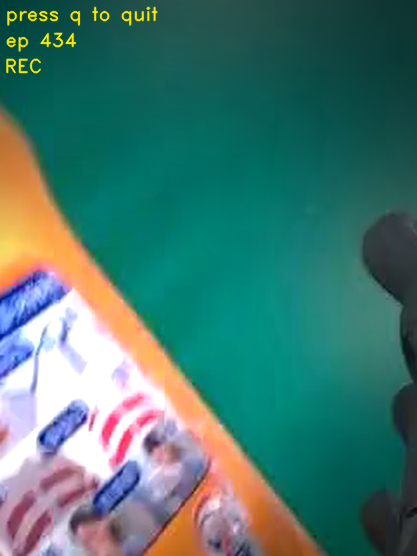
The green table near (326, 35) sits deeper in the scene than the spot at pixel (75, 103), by 11.2 centimeters.
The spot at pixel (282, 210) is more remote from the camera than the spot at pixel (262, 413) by 4.5 centimeters.
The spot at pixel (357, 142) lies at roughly 33.3 centimeters from the camera.
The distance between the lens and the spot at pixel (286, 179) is 29.1 centimeters.
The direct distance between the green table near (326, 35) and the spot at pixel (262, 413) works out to 18.7 centimeters.
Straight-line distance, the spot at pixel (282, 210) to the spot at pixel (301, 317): 4.2 centimeters.
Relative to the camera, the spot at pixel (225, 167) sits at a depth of 27.0 centimeters.
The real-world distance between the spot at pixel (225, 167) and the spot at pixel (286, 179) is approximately 3.1 centimeters.
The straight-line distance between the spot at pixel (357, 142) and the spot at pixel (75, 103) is 14.2 centimeters.
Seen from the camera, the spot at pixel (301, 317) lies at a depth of 26.8 centimeters.
